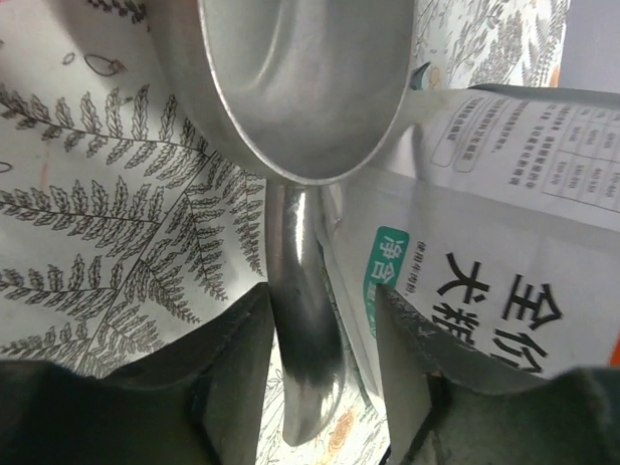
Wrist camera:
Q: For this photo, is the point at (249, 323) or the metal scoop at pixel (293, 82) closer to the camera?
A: The point at (249, 323)
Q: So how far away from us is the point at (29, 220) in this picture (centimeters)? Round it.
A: 10 cm
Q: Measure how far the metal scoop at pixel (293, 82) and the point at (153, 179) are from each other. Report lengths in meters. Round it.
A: 0.05 m
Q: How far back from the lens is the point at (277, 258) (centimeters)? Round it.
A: 14 cm
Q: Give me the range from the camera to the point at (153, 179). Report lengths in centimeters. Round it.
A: 12 cm
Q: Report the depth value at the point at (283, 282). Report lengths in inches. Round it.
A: 5 in
